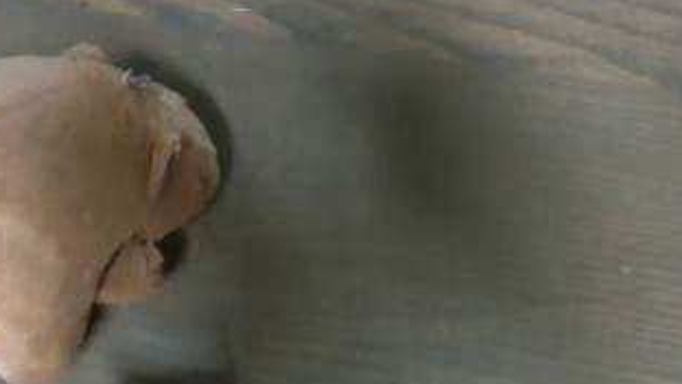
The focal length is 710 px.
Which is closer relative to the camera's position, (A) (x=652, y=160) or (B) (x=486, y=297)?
(B) (x=486, y=297)

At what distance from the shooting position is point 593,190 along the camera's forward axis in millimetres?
290

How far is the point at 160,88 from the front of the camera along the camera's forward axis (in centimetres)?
24.1

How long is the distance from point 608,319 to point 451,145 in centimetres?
9.4

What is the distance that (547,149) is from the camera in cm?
29.5

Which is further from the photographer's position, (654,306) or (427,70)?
(427,70)

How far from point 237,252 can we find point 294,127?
57mm

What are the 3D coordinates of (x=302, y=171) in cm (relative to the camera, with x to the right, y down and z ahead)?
(-1.5, -0.8, 28.8)

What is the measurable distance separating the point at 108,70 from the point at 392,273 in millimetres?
125

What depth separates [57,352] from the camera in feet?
0.745

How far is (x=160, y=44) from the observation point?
30.6cm

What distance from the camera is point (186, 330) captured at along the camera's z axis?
10.45 inches

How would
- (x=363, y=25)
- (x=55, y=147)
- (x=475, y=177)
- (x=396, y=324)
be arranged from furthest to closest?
(x=363, y=25), (x=475, y=177), (x=396, y=324), (x=55, y=147)

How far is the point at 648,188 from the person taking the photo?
11.46 inches

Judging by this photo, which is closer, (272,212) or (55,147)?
(55,147)

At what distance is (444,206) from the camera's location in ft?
0.937

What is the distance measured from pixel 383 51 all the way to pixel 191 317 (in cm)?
13.6

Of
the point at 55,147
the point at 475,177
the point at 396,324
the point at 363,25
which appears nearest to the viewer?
the point at 55,147

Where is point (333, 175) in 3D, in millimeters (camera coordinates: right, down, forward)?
(-3, -6, 288)

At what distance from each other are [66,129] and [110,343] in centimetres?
9.5

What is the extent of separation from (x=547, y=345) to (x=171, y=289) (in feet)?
0.479

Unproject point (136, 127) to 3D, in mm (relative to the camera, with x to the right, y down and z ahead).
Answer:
(-61, -19, 218)

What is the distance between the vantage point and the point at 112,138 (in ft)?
0.697
